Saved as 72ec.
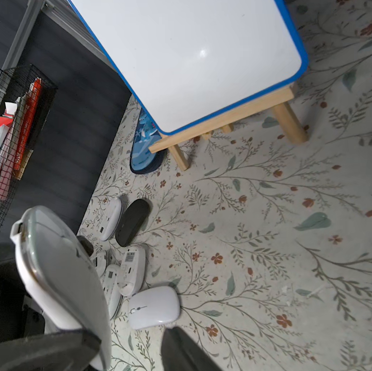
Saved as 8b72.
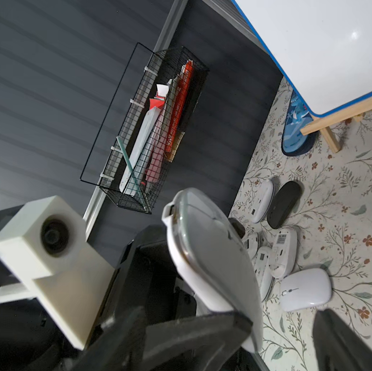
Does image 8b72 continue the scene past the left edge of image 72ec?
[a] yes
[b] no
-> [a]
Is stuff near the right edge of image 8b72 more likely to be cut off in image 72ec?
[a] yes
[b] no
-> [b]
